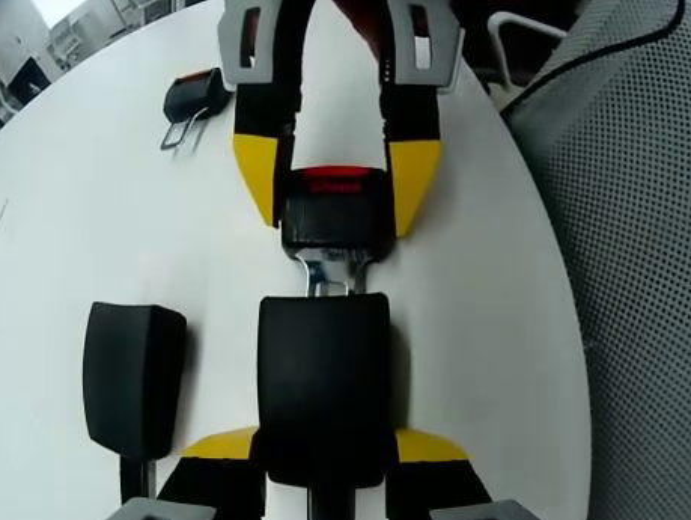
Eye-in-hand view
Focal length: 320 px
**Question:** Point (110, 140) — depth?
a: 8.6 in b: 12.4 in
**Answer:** a: 8.6 in

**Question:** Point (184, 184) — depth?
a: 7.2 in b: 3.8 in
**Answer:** a: 7.2 in

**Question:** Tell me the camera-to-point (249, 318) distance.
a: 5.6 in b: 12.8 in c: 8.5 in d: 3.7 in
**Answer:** a: 5.6 in

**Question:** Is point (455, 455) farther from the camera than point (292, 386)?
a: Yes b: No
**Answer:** b: No

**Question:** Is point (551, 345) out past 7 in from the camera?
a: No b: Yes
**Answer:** a: No

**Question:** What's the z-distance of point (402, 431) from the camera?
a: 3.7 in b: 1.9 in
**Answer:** a: 3.7 in

